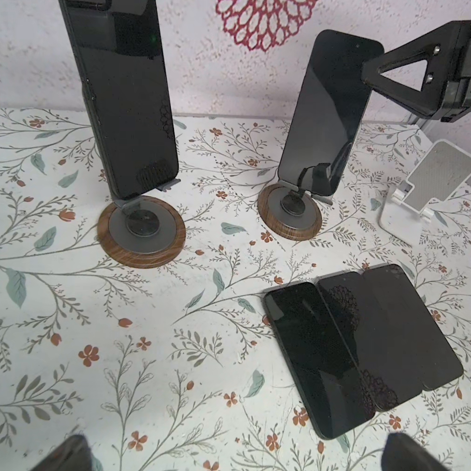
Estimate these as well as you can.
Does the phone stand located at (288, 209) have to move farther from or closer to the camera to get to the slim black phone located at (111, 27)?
closer
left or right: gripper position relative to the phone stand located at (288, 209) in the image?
left
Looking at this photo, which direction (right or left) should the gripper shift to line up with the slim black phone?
left
